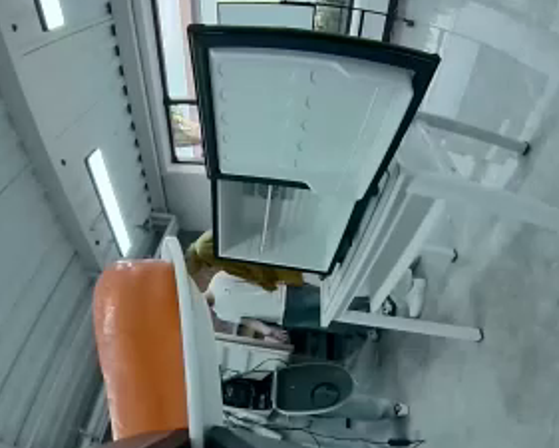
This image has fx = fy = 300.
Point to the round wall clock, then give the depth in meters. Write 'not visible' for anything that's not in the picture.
not visible

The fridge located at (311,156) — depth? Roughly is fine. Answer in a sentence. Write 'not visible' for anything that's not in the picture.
The depth is 0.7 m.

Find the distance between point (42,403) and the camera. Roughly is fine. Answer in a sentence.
The camera is 1.8 m from point (42,403).

